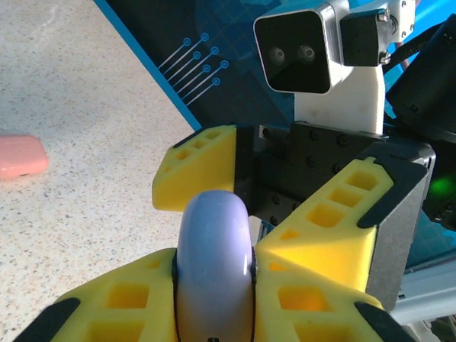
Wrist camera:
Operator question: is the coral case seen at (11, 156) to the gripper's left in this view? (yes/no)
Yes.

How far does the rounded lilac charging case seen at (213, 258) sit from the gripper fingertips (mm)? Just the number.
25

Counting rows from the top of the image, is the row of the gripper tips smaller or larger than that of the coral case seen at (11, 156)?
Larger.

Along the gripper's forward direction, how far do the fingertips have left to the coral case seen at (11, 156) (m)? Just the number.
0.184

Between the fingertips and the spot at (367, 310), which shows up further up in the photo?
The fingertips.

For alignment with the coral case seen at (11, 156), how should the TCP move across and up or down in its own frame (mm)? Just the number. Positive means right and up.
[-199, -55]

